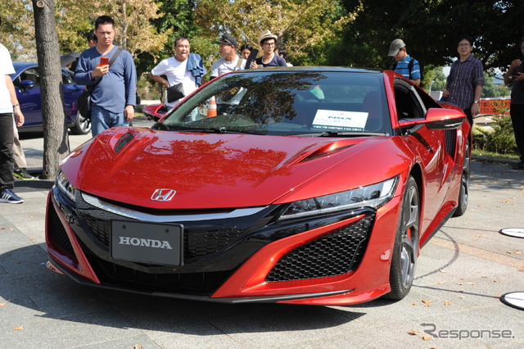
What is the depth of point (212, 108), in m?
4.604
